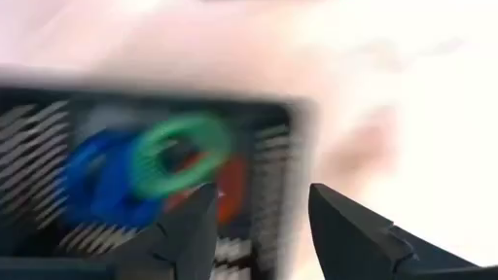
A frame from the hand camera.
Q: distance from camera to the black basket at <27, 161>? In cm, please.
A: 18.4 cm.
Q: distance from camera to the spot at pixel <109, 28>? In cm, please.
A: 18.8 cm.
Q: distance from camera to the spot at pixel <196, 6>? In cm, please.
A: 18.8 cm.
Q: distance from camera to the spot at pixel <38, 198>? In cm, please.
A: 19.7 cm.
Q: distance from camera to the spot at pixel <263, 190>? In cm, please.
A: 20.5 cm.
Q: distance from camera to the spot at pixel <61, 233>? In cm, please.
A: 20.7 cm.
